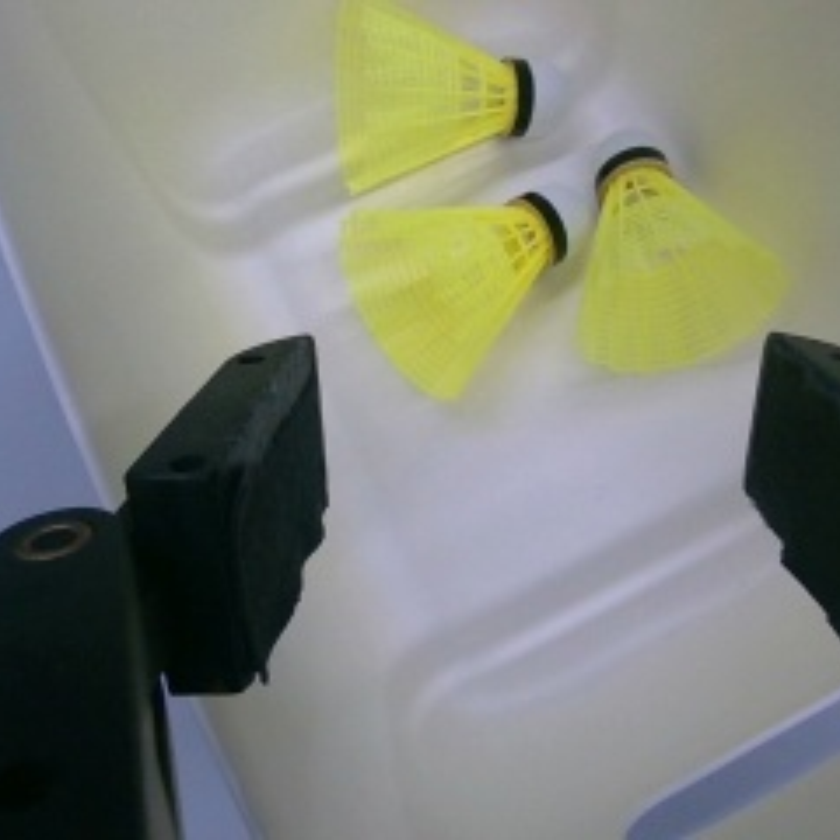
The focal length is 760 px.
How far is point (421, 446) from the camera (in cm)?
26.3
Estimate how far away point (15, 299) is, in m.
0.27
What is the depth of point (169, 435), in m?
0.08
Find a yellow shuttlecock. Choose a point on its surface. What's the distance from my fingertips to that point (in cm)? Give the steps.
Where the fingertips would meet: at (554, 433), depth ~ 11.2 cm
Yellow shuttlecock: at (684, 288), depth ~ 24.2 cm
Ahead = object depth - fingertip depth = 24.2 - 11.2 = 13.0 cm
Right of the fingertips ~ 5.3 cm
Down from the fingertips ~ -4.4 cm
Total distance = sqrt(ahead**2 + right**2 + down**2) = sqrt(13.0**2 + 5.3**2 + (-4.4)**2) = 14.7 cm
